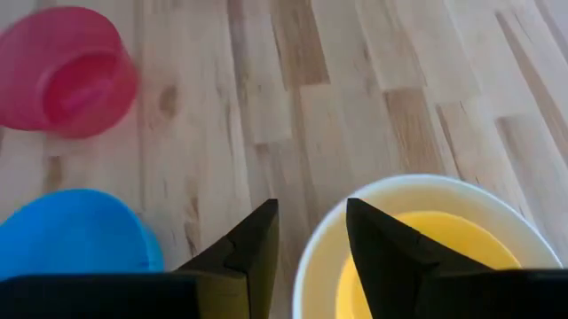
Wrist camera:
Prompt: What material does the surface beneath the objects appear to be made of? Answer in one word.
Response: Wood

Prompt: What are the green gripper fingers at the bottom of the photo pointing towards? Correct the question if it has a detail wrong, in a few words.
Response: The gripper fingers are black, not green.

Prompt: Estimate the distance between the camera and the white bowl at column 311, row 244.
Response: around 17.2cm

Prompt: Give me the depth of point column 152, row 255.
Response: around 19.4cm

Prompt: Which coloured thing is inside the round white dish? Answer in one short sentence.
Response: A round yellow thing is inside the white dish.

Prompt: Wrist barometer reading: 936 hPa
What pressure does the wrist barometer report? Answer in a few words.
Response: 936 hPa

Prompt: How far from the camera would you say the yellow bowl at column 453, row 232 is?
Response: around 19.0cm

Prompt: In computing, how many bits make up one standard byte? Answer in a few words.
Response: Eight bits

